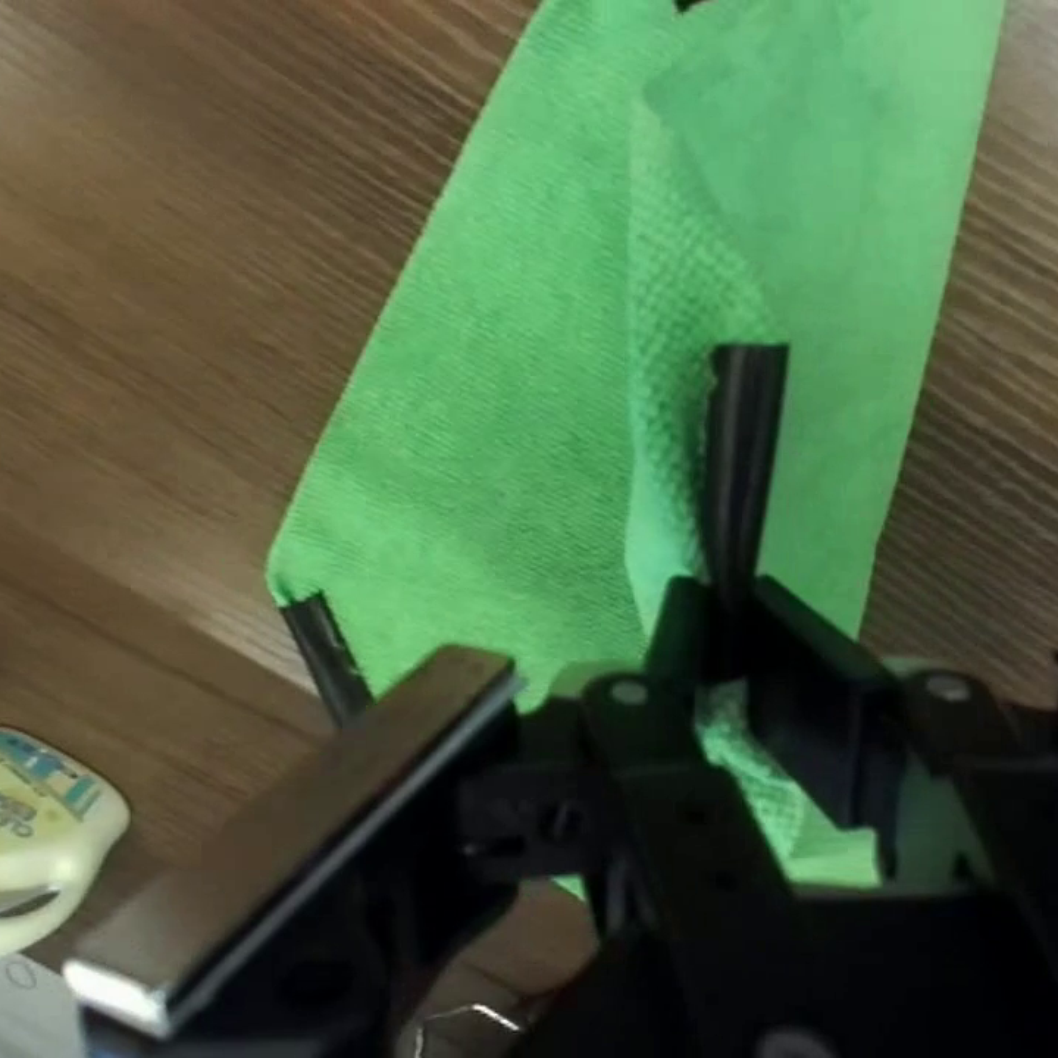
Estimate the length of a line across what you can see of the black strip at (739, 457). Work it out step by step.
True size ≈ 4.0 cm
Opposite edges: (725, 616), (750, 344)
Size in pixels = √((750 − 725)² + (616 − 344)²) = 273 px
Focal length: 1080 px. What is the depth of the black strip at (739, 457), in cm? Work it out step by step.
Depth = focal length × true size / size in pixels = 1080 × 4.0 / 273 = 15.8 cm
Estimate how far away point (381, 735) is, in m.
0.114
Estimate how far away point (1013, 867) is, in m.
0.089
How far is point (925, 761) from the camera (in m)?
0.109
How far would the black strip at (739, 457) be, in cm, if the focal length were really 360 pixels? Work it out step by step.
Depth = focal length × true size / size in pixels = 360 × 4.0 / 273 = 5.3 cm
